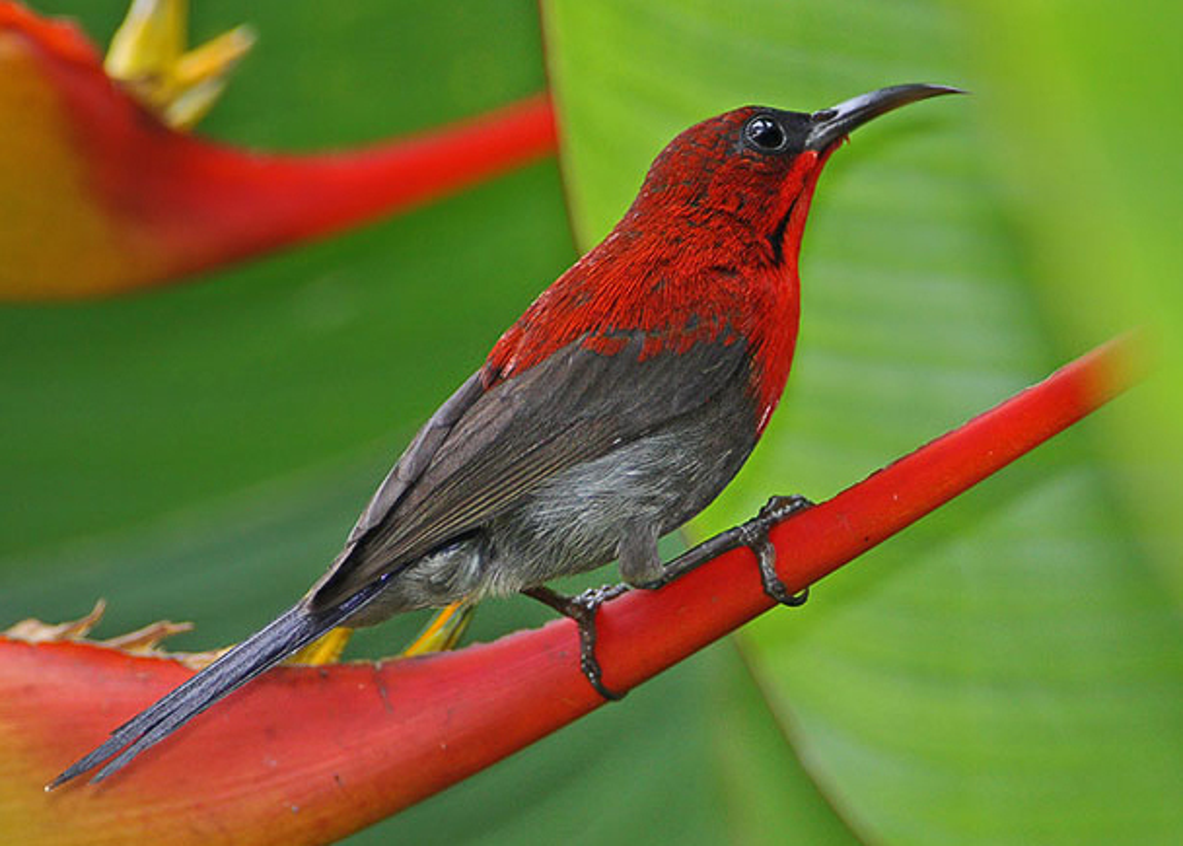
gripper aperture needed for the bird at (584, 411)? approximately 37 mm
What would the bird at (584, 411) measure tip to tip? approximately 109 mm
